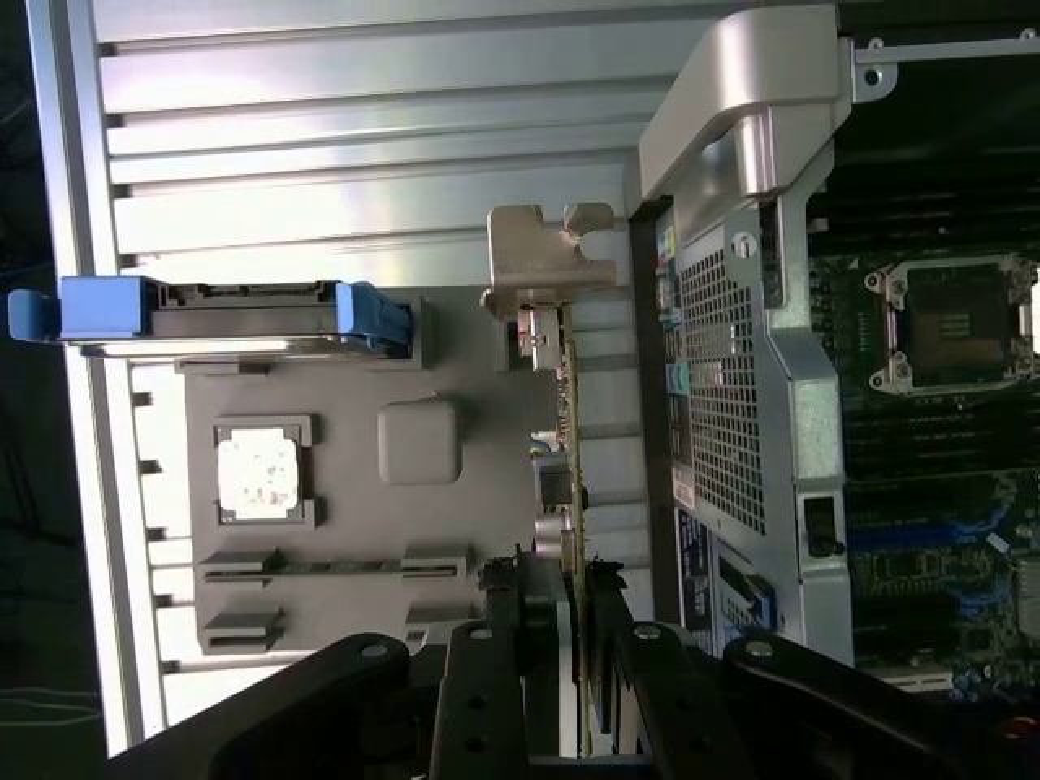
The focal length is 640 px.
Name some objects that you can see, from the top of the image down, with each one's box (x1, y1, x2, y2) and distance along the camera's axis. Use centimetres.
1. cpu processor: [864, 257, 1035, 395], 35.5 cm
2. cpu processor: [214, 416, 315, 528], 35.1 cm

